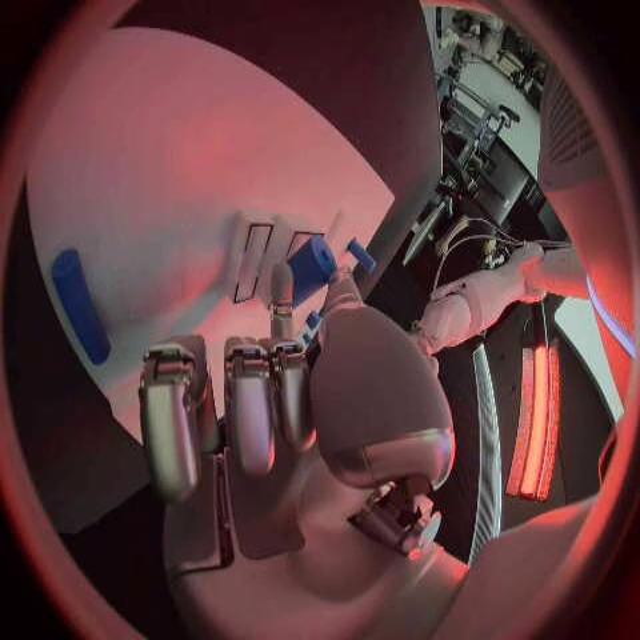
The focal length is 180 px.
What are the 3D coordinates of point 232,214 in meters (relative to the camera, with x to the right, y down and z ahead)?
(-0.050, -0.052, 0.095)

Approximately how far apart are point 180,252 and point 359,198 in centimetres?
18.6

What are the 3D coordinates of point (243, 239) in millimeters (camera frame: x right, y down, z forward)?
(-45, -40, 101)

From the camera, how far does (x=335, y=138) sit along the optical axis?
0.109m

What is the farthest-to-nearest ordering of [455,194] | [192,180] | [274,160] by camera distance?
[455,194] > [274,160] > [192,180]

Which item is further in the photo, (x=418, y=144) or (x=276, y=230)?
(x=418, y=144)

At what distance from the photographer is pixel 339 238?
0.698 feet

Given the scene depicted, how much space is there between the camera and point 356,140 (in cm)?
12.5

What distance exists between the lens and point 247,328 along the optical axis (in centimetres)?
18.7

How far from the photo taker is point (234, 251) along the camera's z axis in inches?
4.34

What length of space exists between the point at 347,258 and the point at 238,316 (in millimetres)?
185

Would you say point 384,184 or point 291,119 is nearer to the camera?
point 291,119

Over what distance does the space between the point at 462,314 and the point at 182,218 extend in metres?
0.473

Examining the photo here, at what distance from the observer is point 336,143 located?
0.113 meters

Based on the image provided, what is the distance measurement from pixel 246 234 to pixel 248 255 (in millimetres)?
14

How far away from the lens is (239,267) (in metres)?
0.112

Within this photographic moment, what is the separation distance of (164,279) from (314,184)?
12.0cm

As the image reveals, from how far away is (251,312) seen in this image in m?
0.176

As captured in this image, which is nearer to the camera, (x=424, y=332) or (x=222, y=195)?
(x=222, y=195)

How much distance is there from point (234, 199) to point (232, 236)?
22 mm

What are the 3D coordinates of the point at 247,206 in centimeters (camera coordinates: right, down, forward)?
(-4.3, -5.7, 9.9)

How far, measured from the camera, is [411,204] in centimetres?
38.4

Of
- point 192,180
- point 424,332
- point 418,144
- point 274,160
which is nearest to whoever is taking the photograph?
point 192,180
